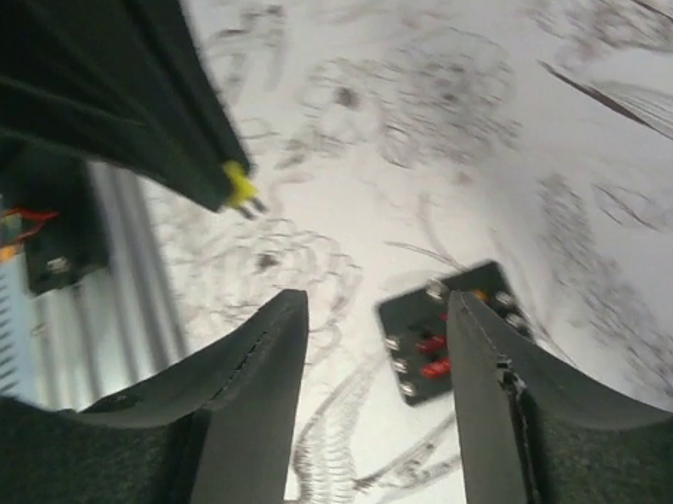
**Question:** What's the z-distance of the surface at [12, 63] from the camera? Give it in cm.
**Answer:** 15.1 centimeters from the camera.

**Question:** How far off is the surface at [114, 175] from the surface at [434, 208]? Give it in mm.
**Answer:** I get 288 millimeters.

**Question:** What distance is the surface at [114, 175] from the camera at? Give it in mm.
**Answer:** Maybe 505 millimeters.

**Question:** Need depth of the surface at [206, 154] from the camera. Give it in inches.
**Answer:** That's 6.6 inches.

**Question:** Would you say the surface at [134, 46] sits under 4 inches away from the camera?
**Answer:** No

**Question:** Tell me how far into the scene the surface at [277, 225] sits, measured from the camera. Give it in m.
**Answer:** Depth: 0.428 meters.

